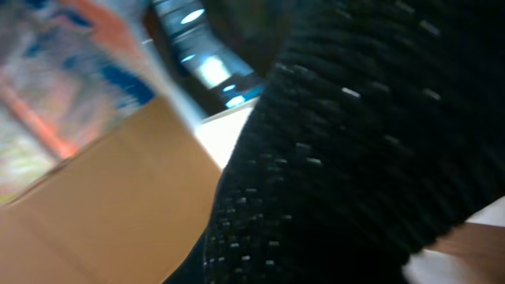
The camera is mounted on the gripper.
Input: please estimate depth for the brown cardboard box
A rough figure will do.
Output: 38 in
